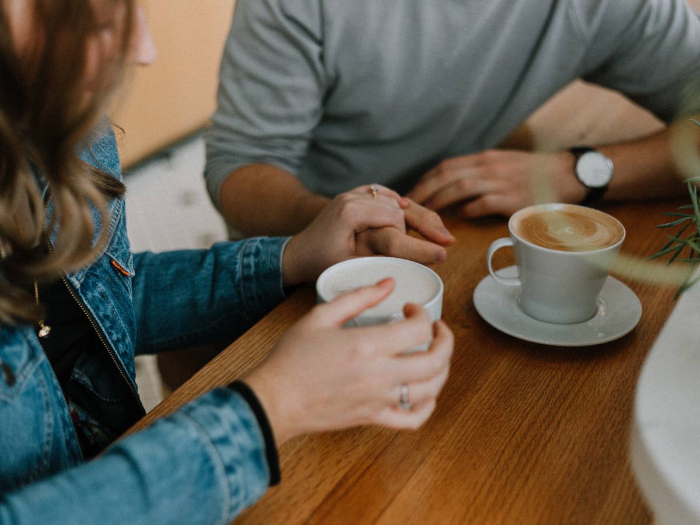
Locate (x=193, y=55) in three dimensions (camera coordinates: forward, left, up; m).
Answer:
(3.52, 0.92, 1.21)

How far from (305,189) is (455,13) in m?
0.45

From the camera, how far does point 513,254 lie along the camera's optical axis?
0.85 meters

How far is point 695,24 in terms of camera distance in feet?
3.78

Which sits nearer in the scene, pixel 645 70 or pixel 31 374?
pixel 31 374

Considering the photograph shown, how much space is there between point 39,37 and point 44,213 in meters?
0.18

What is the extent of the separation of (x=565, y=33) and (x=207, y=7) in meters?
2.82

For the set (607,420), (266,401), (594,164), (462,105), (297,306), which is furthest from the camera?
(462,105)

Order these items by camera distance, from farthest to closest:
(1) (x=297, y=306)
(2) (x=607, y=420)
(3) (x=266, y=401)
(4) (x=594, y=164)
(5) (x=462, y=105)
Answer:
1. (5) (x=462, y=105)
2. (4) (x=594, y=164)
3. (1) (x=297, y=306)
4. (2) (x=607, y=420)
5. (3) (x=266, y=401)

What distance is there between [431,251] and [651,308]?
0.88 ft

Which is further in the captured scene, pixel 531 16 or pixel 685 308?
pixel 531 16

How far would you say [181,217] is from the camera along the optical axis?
284cm

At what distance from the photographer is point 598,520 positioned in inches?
18.5

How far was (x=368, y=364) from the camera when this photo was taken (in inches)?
19.3

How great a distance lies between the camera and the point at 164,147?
349cm

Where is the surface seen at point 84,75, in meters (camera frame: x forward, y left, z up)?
(0.51, 0.23, 0.16)

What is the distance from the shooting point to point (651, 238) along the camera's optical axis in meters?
0.87

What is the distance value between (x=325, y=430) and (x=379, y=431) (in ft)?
0.25

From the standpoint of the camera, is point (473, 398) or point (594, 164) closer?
point (473, 398)

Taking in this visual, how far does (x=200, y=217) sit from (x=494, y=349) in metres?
2.35

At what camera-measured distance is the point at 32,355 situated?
57cm

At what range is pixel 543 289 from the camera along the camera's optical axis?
0.68 meters

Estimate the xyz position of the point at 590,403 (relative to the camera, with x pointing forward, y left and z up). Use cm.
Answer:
(59, -24, -14)
